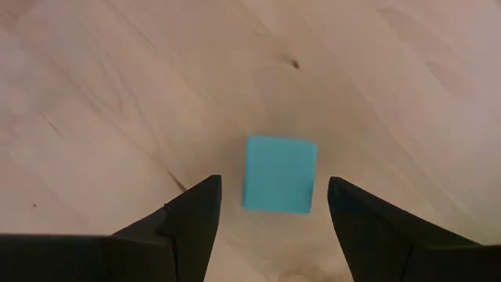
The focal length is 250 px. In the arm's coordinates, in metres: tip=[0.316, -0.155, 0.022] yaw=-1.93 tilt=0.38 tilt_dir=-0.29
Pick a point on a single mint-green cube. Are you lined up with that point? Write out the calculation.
Single mint-green cube: at (279, 174)
Spot straight below the gripper: (276, 187)
Offset right in the picture ≈ 0.001 m
Offset up in the picture ≈ 0.006 m
Picture right, in the arm's axes = (cos(yaw), sin(yaw)) = (cos(-1.93), sin(-1.93)) = (-0.352, -0.936)
Picture up, in the arm's axes = (-sin(yaw), cos(yaw)) = (0.936, -0.352)
Move = offset right * picture right + offset up * picture up = 0.001 * (-0.352, -0.936) + 0.006 * (0.936, -0.352) = (0.005, -0.003) m
Target = tip + move = (0.316, -0.155) + (0.005, -0.003) = (0.321, -0.158) m
Length of the move = sqrt(0.005^2 + (-0.003)^2) = 0.006 m
Lined up (within 0.02 m)? 0.006 < 0.02, so yes
